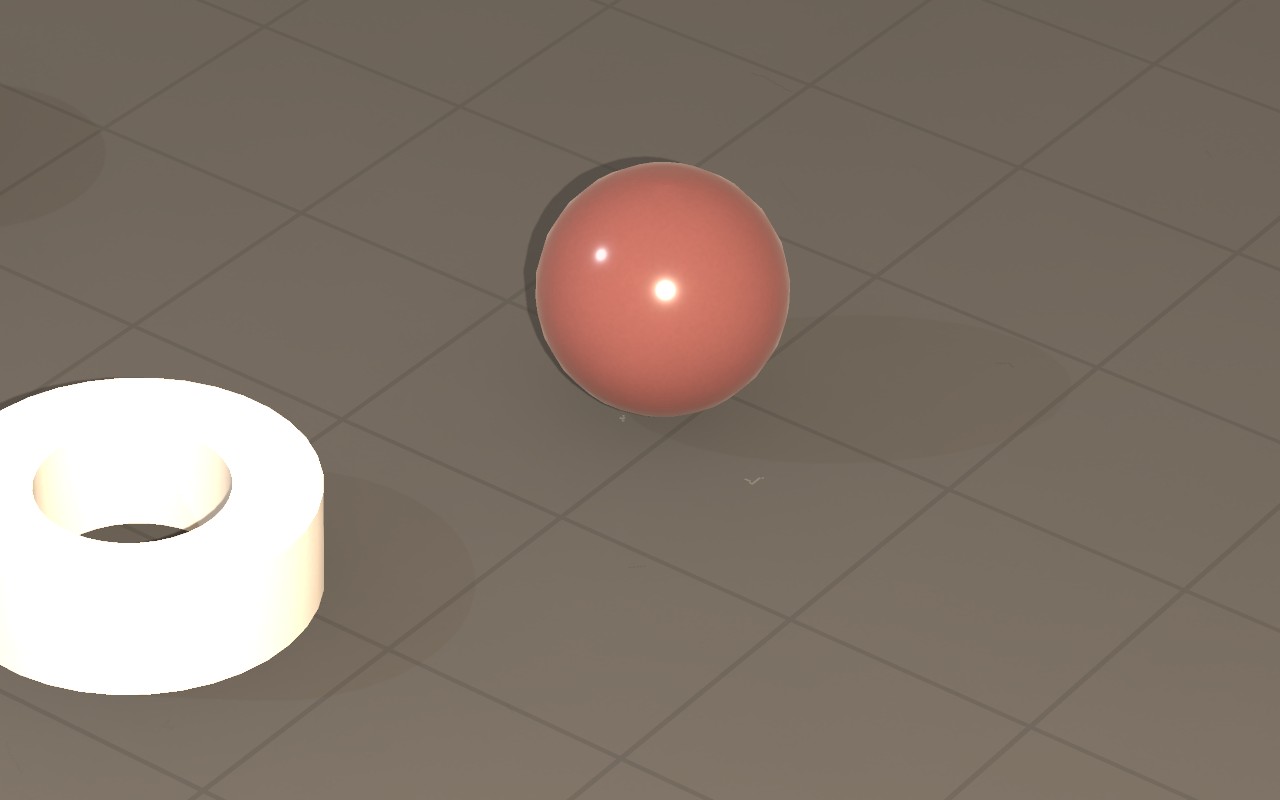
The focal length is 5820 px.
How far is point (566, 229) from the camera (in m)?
0.97
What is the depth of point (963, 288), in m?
1.02
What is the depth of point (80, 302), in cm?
101.1
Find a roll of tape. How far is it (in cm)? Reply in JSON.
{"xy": [164, 587], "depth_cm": 91.0}
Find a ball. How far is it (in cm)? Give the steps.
Pixel: (662, 289)
Edge pixels: (663, 162), (663, 416)
Size in pixels = 416 - 162 = 254 px
Physical size ≈ 4.2 cm
Depth = focal length × physical size / size in pixels = 5820 × 4.2 / 254 = 96.2 cm
